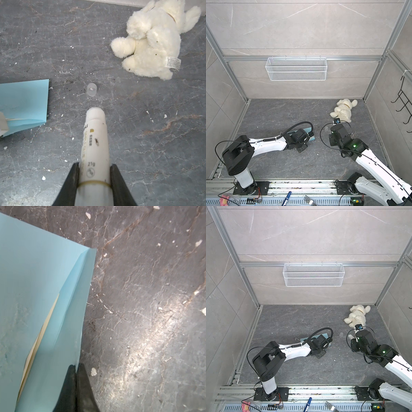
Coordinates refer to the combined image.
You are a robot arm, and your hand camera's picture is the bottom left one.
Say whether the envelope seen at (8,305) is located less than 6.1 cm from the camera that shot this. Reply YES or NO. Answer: NO
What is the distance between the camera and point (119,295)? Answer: 12.2 cm
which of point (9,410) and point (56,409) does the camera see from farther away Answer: point (9,410)
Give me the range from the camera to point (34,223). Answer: 11.2 cm
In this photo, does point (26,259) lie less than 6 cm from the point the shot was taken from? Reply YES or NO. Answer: NO
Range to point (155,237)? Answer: 12.1 cm
